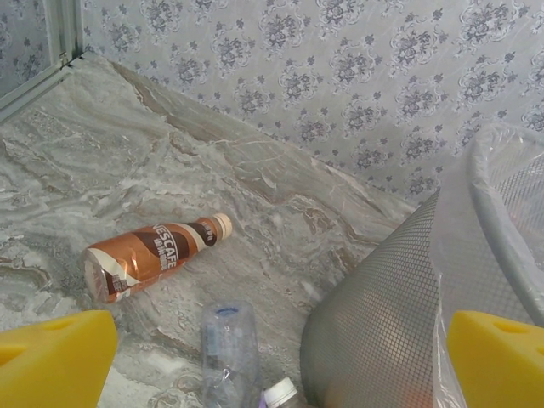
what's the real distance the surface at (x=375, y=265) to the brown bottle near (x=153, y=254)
21.0 cm
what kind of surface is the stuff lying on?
It's a grey marble-patterned surface with brownish veins.
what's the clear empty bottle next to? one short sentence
It's next to the bottle with the white cap, to the left of the mesh bin.
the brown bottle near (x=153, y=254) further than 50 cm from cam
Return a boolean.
False
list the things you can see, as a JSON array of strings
["Nescafe bottle", "clear plastic bottle", "bottle with white cap", "mesh bin with clear liner", "yellow gripper fingers", "floral wallpaper"]
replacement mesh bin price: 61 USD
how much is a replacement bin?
61 USD
